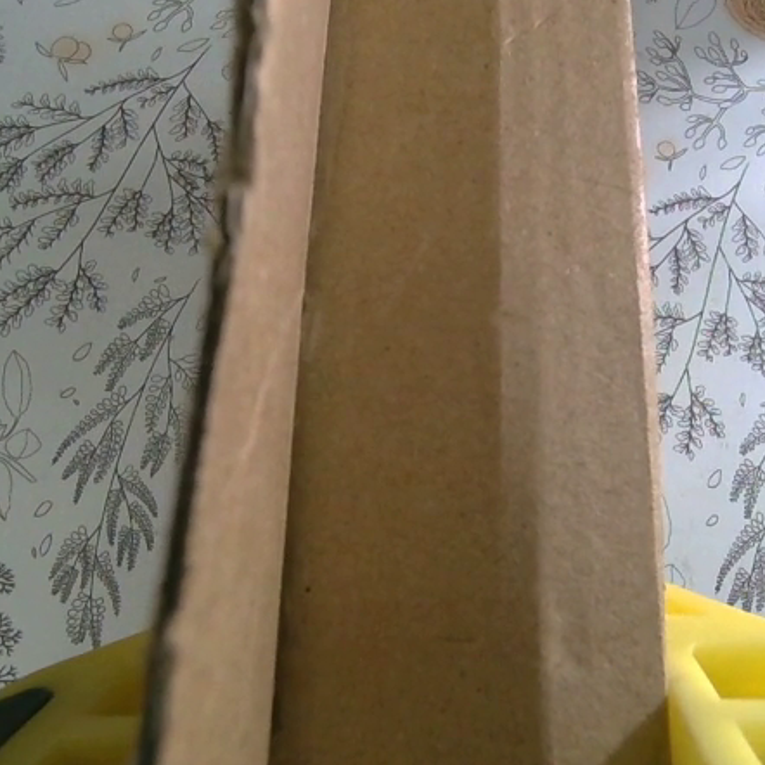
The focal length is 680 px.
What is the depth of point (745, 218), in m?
0.243
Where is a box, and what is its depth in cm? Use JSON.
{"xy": [426, 471], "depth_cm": 6.4}
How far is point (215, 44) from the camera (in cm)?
24.3
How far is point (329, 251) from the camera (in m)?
0.072
